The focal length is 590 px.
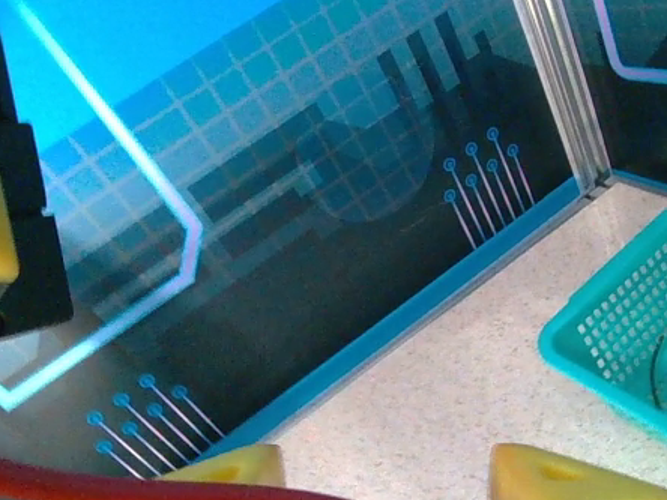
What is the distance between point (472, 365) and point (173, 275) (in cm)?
35.5

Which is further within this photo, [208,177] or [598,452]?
[208,177]

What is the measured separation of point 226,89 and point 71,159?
0.172 meters

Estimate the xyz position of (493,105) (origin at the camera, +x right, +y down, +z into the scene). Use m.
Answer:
(0.209, -0.188, 0.755)

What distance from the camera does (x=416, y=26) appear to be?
68.5 cm

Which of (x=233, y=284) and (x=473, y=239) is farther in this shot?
(x=473, y=239)

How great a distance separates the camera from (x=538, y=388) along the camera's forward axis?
0.578m

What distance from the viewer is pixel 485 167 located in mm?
783

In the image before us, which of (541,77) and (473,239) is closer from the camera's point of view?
(541,77)

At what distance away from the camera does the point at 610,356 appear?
0.511 m

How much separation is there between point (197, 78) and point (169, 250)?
19.1 centimetres

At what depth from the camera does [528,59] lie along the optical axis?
29.46 inches

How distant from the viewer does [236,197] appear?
683 mm

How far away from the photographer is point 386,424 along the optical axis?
64.6 centimetres

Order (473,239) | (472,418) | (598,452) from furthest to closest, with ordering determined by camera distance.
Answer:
(473,239) → (472,418) → (598,452)

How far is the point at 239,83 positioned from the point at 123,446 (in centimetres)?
46.2

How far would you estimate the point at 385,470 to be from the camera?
0.598m

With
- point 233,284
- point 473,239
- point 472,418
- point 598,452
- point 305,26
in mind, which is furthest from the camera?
point 473,239

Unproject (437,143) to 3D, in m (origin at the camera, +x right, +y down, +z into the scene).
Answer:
(0.134, -0.136, 0.746)

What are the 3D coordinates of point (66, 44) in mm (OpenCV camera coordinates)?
(-252, -195, 576)

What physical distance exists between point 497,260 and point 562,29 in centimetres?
30.6

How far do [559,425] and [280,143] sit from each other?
42.0 cm

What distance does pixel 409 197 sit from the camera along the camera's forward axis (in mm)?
759
